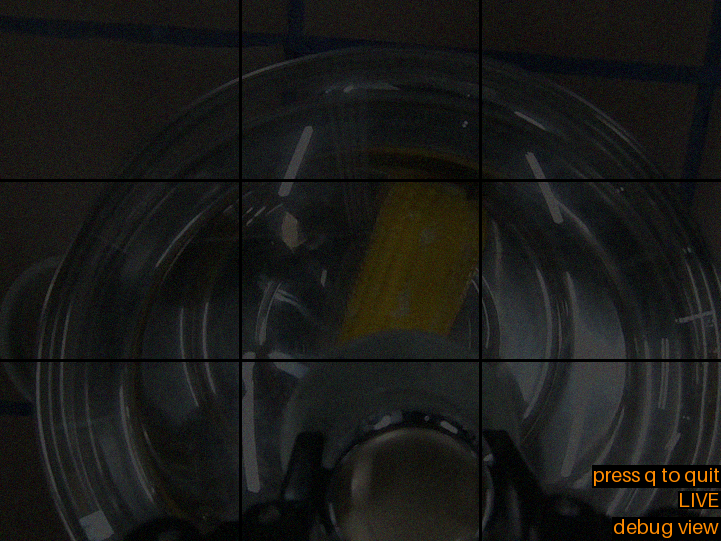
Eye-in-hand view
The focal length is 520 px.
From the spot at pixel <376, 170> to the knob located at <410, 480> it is 13.5 cm.
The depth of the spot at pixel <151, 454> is 21.1 cm.
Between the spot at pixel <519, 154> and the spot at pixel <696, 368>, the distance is 10.3 cm.
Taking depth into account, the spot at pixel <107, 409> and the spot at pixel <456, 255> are 15.2 cm apart.
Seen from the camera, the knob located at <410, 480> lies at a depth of 12.8 cm.
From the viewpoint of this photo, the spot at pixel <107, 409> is 19.7 cm away.
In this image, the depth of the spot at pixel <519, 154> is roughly 19.5 cm.
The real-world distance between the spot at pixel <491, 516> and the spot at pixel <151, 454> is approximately 14.4 cm.
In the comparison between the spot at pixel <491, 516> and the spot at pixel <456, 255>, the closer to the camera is the spot at pixel <491, 516>.
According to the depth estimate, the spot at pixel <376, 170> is 22.5 cm from the camera.
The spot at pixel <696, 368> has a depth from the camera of 19.3 cm.
